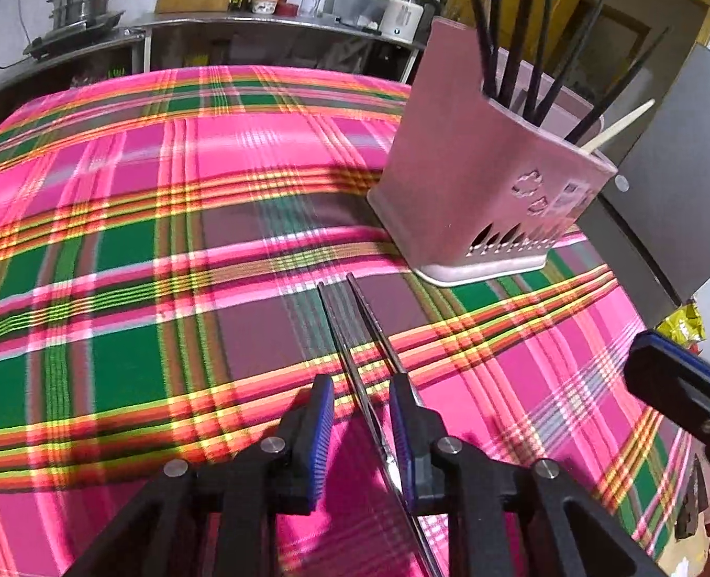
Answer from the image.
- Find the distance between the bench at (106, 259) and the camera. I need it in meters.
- Approx. 0.139 meters.
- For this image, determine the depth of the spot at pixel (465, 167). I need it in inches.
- Approx. 5.8 inches.
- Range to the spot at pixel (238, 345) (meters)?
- Approx. 0.136 meters.
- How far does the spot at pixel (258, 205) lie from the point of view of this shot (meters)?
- Approx. 0.194 meters.
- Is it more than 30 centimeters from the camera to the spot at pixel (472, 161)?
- No.
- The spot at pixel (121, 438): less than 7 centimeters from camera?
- No.
